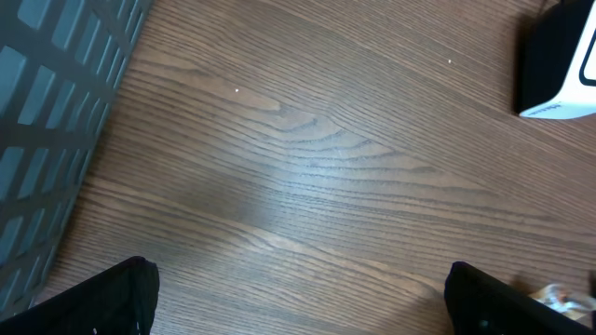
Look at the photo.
Prompt: What's the fingertip-to-target distance if the target is the grey basket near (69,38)? Use cm. Reply in plain English.
Response: Measured at the fingertips, my distance to the grey basket is 14.6 centimeters.

